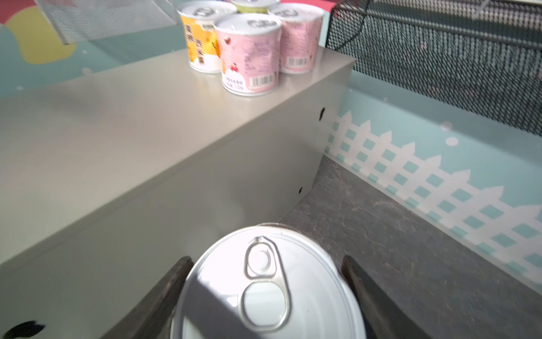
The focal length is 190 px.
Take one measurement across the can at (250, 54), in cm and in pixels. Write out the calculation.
True size ≈ 6.5 cm
Edges: (220, 54), (279, 54)
Size in the image = 279 - 220 = 59 px
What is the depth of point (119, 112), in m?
0.198
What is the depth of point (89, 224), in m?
0.131
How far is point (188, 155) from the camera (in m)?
0.164
